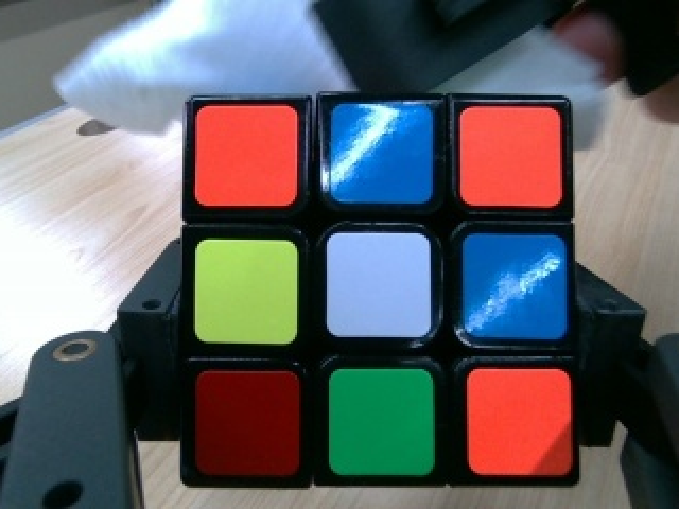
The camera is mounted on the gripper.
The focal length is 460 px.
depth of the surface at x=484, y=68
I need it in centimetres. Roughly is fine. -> 9 cm
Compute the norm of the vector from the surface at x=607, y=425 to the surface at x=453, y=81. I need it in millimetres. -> 66 mm
